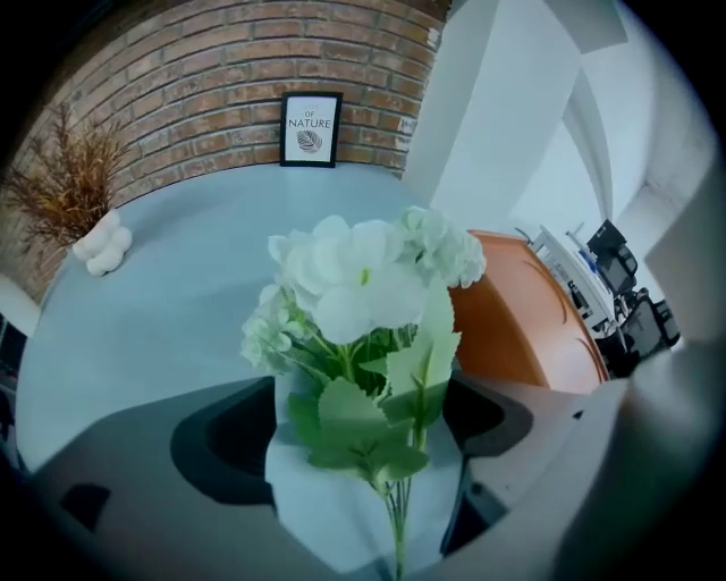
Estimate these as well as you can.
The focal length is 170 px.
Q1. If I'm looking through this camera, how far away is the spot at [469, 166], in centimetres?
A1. Maybe 35.8 centimetres.

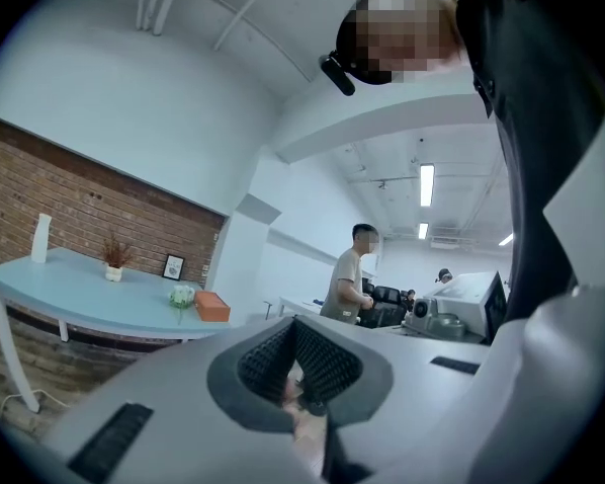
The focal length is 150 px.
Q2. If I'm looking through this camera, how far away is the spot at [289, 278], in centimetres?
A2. Maybe 214.7 centimetres.

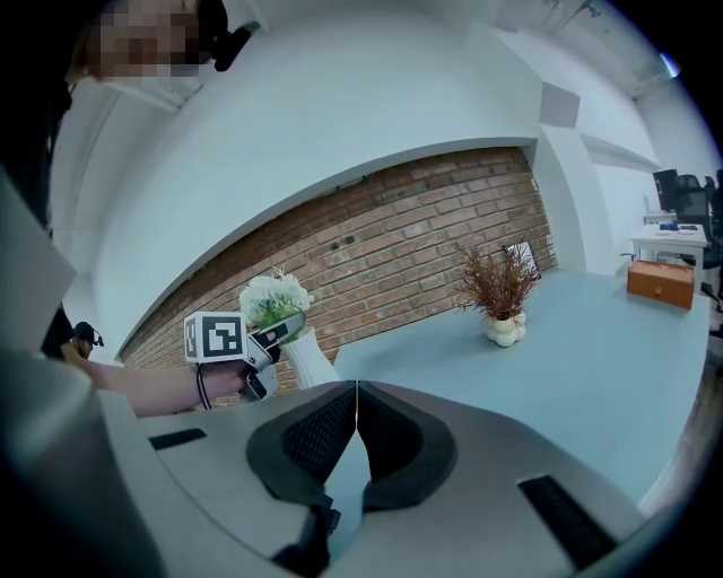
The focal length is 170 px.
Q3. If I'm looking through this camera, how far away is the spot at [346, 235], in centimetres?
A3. Maybe 70.4 centimetres.

